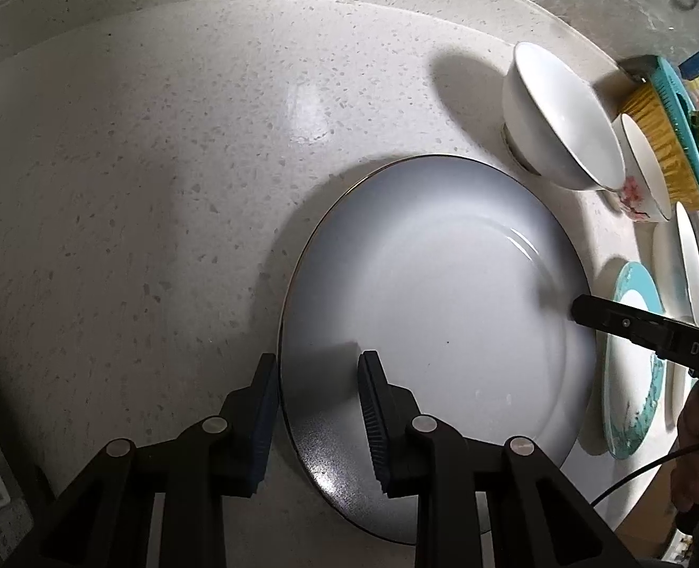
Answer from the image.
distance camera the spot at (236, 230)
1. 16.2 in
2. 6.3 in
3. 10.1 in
2. 6.3 in
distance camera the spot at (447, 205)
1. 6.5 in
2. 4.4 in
1. 6.5 in
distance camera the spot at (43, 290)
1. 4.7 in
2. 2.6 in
1. 4.7 in
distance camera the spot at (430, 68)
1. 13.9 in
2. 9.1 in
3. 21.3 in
2. 9.1 in
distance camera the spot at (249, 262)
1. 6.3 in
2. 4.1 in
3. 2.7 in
1. 6.3 in
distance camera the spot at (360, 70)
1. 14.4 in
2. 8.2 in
2. 8.2 in
